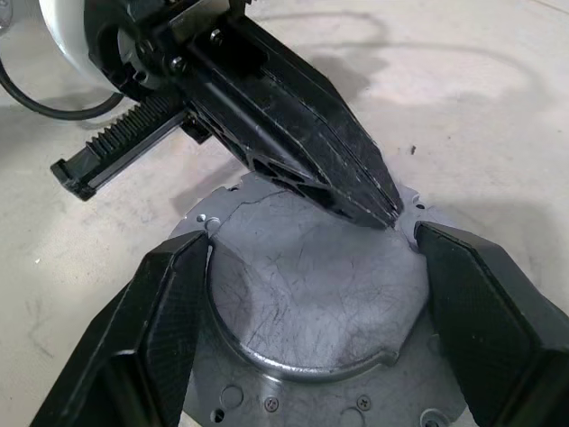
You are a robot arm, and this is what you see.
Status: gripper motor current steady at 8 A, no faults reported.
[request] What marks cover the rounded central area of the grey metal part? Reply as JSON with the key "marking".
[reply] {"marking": "scratches"}
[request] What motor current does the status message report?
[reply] 8 A
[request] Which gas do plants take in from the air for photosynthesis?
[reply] Plants take in carbon dioxide for photosynthesis.
[request] How long would a straight line from the point near (265, 393) to the lid near (311, 293) be? [inches] No need to be exact.
[reply] 1 inch
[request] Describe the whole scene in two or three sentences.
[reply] A flat grey metal part with a rounded central area lies on a pale, slightly marked surface. A black mechanical device with a ridged bar and a cable reaches over it from the top. Two dark gripper fingers come in from the lower left and lower right.
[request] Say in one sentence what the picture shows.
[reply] The picture shows black gripper fingers and a black mechanical device around a scratched grey metal part on a pale surface.
[request] Would you say the point near (265, 393) lies more than 6.2 inches from where the camera is? (yes/no)
[reply] no
